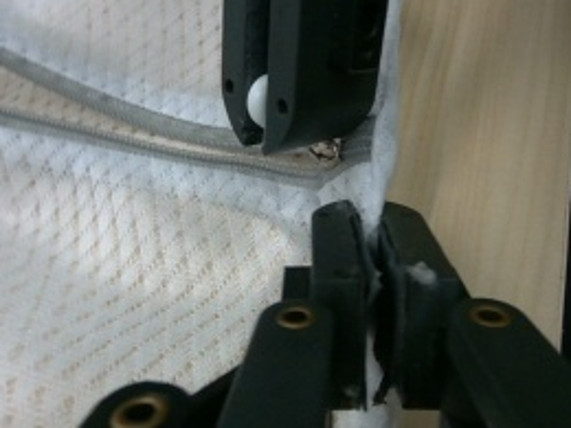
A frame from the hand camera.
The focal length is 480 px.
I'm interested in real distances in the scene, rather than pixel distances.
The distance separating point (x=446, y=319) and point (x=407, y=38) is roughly 10.8 cm.
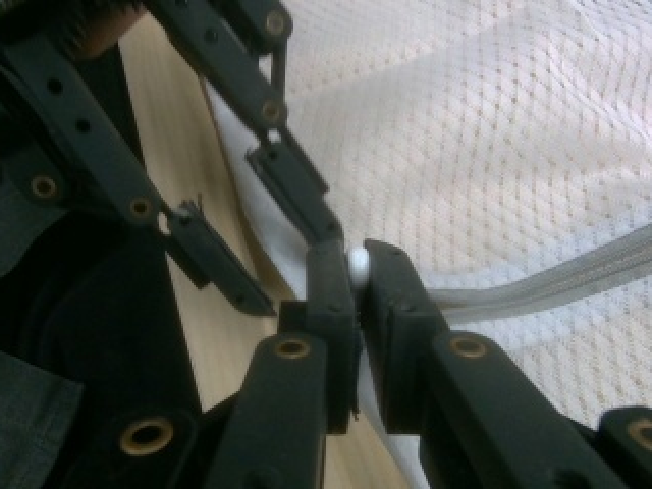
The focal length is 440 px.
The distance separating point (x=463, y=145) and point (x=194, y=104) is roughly 11.0 cm.
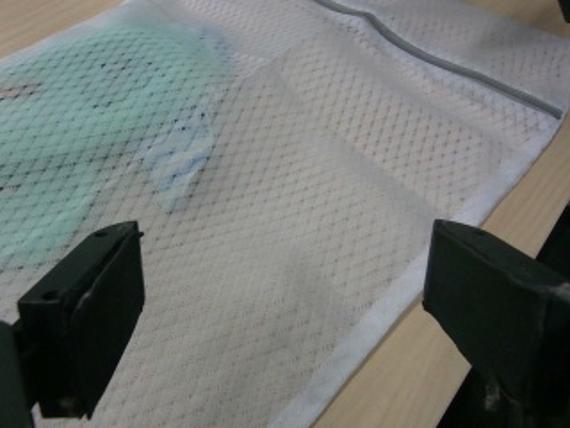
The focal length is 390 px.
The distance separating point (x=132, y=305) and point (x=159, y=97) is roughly 15.9 cm.
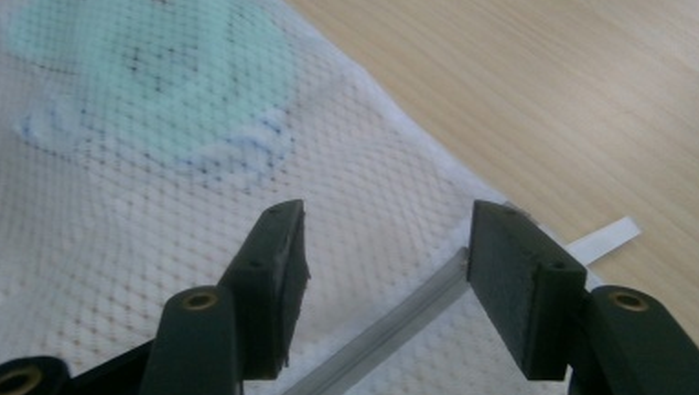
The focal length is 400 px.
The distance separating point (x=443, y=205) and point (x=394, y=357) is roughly 7.4 cm.
